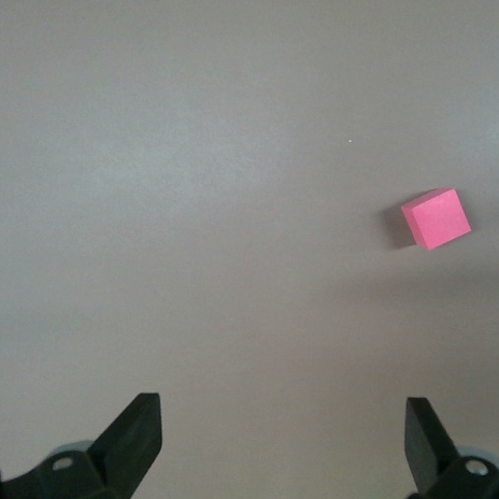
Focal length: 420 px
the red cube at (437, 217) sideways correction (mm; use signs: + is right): 170
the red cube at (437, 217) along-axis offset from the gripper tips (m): 0.37
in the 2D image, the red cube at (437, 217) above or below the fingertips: above
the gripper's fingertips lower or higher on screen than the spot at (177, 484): higher
